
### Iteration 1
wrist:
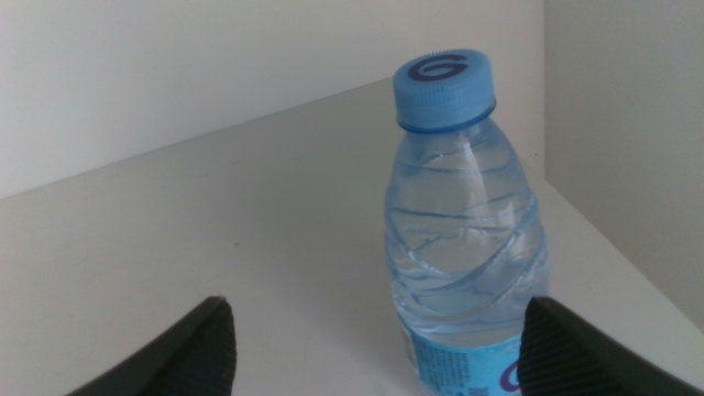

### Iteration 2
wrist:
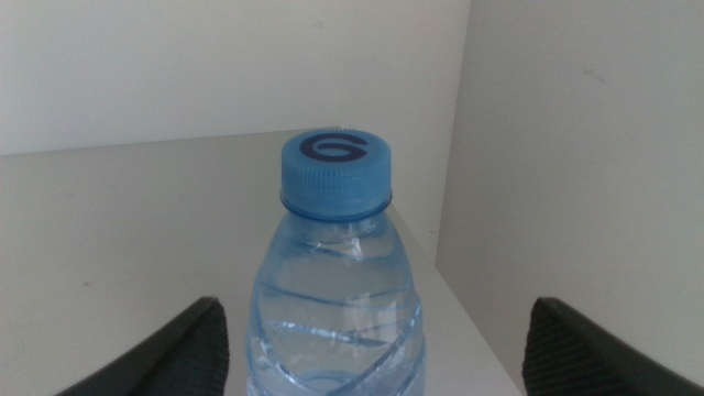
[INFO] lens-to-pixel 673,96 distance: 327 millimeters.
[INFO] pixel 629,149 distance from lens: 368 millimeters.
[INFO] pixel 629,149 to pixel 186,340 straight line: 367 millimeters.
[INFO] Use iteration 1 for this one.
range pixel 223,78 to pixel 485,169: 432 millimeters.
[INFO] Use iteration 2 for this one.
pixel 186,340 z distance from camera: 93 millimeters.
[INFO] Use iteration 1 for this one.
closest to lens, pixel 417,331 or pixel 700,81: Pixel 417,331.
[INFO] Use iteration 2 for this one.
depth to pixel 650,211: 358 millimeters.
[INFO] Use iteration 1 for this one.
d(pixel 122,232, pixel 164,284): 97 millimeters.
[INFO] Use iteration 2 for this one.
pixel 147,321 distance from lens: 303 millimeters.
